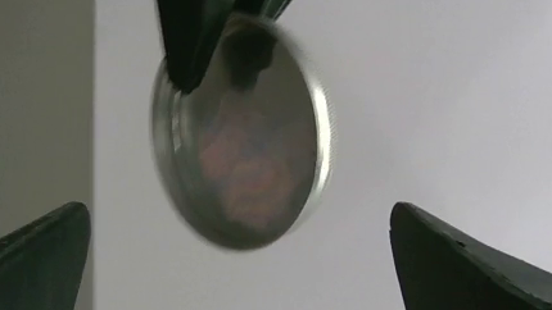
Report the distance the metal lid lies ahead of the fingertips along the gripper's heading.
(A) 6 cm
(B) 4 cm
B

